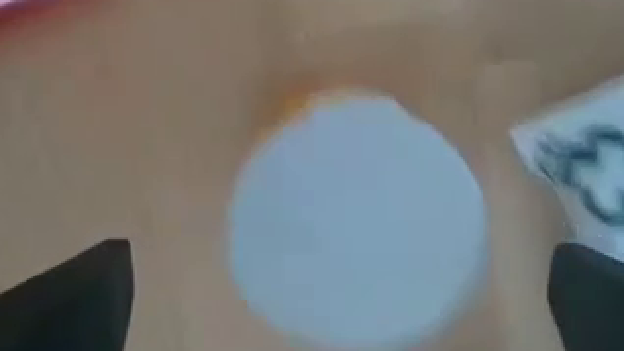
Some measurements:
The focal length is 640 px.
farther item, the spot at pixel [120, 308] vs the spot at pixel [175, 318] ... spot at pixel [175, 318]
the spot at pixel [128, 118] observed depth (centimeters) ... 15.8
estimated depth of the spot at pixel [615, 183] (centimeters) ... 15.4
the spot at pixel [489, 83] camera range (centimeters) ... 16.4
